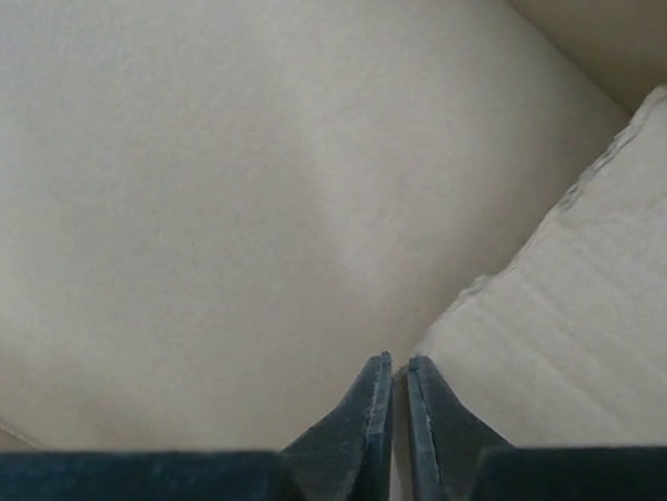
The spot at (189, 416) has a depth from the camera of 8.5 inches.
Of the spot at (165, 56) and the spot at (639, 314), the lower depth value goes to the spot at (639, 314).
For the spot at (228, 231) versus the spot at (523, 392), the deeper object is the spot at (228, 231).
